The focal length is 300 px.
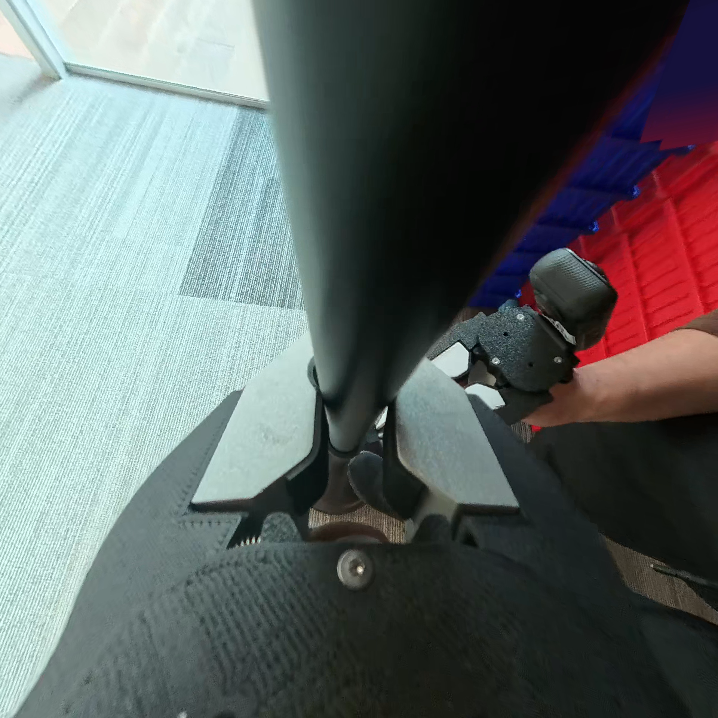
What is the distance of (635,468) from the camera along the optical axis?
0.34 metres

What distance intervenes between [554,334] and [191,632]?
0.26m

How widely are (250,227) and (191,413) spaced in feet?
2.07

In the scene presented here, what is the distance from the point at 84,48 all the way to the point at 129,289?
1135 mm

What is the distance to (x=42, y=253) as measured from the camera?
0.89 m

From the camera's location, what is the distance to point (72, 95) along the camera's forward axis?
110.5cm

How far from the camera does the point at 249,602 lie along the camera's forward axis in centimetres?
4.6

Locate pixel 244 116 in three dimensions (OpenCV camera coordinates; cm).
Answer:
(-45.1, -95.6, 118.8)

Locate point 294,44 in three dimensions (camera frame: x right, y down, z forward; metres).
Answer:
(-0.007, -0.032, 0.031)

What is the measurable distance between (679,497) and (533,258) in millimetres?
634

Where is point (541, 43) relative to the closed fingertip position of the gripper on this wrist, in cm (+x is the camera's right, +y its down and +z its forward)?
(1.8, -1.5, -12.4)

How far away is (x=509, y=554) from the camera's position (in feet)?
0.18

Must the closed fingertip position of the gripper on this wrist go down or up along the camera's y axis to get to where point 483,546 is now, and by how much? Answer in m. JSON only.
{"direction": "down", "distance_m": 0.050}

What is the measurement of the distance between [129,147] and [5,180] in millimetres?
372

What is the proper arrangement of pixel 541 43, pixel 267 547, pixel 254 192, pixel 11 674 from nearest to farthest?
pixel 541 43 → pixel 267 547 → pixel 11 674 → pixel 254 192

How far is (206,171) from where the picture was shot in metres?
1.07

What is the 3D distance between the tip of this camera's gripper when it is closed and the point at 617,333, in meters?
0.77

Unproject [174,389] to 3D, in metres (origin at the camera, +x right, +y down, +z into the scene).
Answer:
(-0.493, 0.082, 0.803)

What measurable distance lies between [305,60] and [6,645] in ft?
3.51

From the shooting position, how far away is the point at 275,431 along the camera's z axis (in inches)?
3.15

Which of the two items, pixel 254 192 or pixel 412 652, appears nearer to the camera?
pixel 412 652

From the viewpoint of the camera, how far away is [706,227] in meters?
0.53

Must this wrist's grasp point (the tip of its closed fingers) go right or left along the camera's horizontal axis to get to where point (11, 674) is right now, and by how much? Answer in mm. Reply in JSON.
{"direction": "left", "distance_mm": 670}

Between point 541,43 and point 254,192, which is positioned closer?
point 541,43

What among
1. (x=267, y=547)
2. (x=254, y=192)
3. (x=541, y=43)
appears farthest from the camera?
(x=254, y=192)

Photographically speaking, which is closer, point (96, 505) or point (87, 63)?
point (96, 505)

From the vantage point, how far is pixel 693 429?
281 mm
